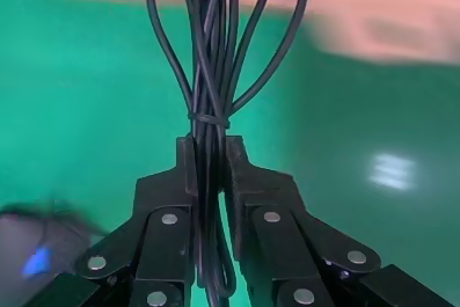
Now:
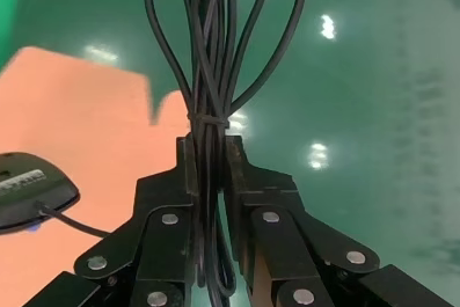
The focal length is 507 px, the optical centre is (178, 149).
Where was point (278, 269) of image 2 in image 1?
on the gripper
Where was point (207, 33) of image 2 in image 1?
moved
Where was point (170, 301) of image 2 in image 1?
on the gripper
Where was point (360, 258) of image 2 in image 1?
on the gripper
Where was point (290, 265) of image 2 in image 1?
on the gripper
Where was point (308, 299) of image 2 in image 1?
on the gripper
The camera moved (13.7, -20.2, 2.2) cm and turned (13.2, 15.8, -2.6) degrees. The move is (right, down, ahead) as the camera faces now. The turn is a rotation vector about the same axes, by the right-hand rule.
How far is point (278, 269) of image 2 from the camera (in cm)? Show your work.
In image 1: it moves with the camera, so can't triangulate
Depth by eye ≈ 9.6 cm
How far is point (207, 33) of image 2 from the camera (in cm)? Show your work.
In image 1: it moved, so can't triangulate
Depth by eye ≈ 14.0 cm
